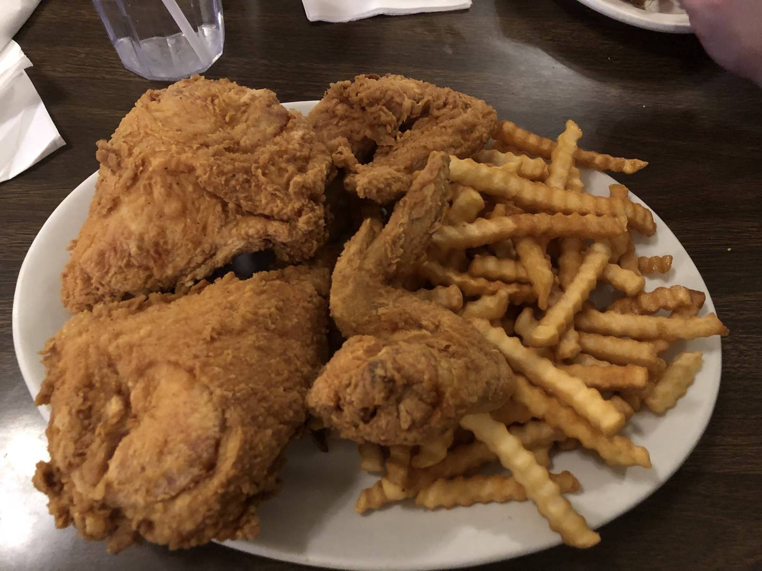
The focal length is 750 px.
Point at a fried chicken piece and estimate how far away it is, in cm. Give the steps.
Pixel: (179, 408)
Opposite edges: (55, 520), (327, 273)
Size in the image = sqrt((327 - 55)^2 + (520 - 273)^2) = 367 px
Actual size: about 13.4 cm
Distance from the camera = focal length * actual size / size in the image = 750 * 13.4 / 367 = 27.4 cm
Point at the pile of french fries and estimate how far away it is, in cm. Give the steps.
Pixel: (545, 328)
Opposite edges: (514, 498), (578, 127)
Size in the image = sqrt((578 - 514)^2 + (498 - 127)^2) = 376 px
Actual size: about 16.3 cm
Distance from the camera = focal length * actual size / size in the image = 750 * 16.3 / 376 = 32.5 cm
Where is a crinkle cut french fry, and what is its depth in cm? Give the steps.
Pixel: (547, 194)
Opposite edges: (450, 171), (655, 224)
Size in the image = sqrt((655 - 450)^2 + (224 - 171)^2) = 212 px
Actual size: about 9.7 cm
Distance from the camera = focal length * actual size / size in the image = 750 * 9.7 / 212 = 34.3 cm
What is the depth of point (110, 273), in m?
0.304
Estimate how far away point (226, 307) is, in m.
0.294
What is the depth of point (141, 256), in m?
0.301
